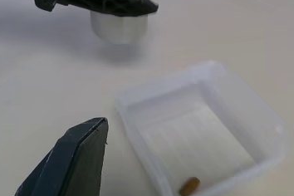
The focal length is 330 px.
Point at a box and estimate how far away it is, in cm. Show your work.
Position in the image: (202, 136)
Edge pixels: (139, 159), (261, 98)
Apparent size = √((261 − 139)² + (159 − 98)²) = 136 px
True size ≈ 12.4 cm
Depth = focal length × true size ÷ apparent size = 330 × 12.4 ÷ 136 = 30.1 cm
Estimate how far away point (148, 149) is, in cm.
27.2
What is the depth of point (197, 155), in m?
0.270
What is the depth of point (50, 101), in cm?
31.5
